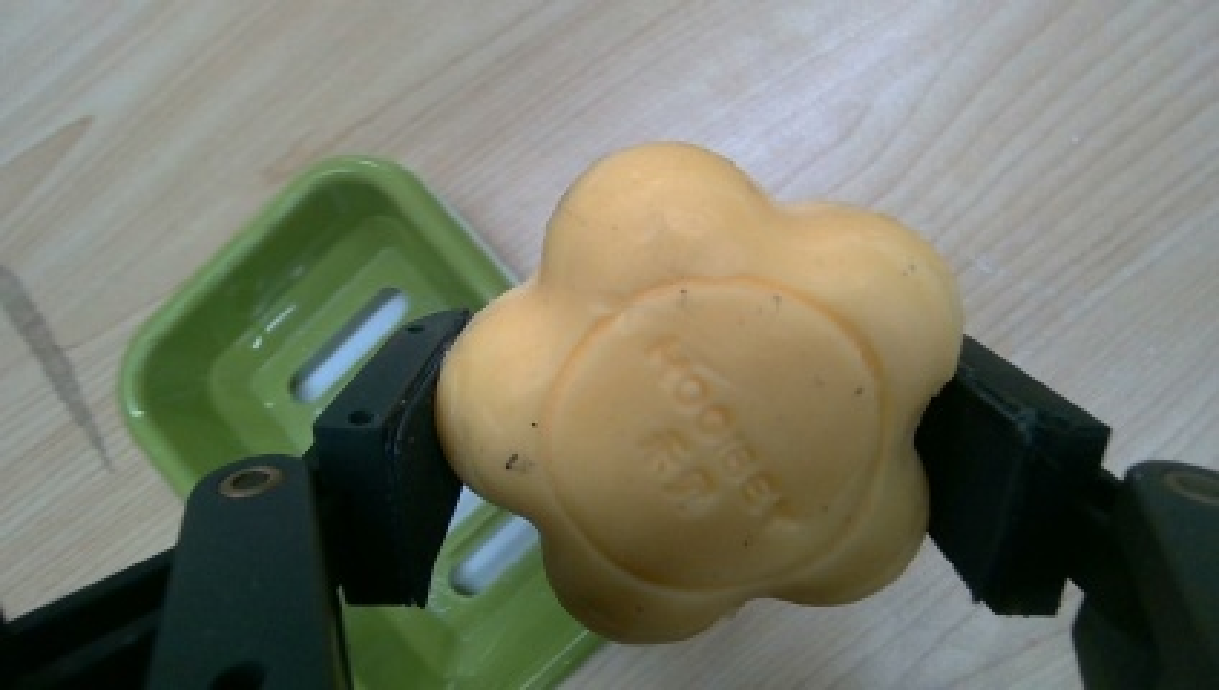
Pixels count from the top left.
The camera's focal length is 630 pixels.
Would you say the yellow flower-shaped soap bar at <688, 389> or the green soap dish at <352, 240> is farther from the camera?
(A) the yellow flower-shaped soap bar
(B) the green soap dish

B

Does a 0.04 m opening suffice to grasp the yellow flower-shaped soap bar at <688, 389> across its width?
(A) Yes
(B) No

B

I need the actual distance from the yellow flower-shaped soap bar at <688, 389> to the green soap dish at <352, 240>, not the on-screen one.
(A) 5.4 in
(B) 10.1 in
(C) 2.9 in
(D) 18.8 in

A

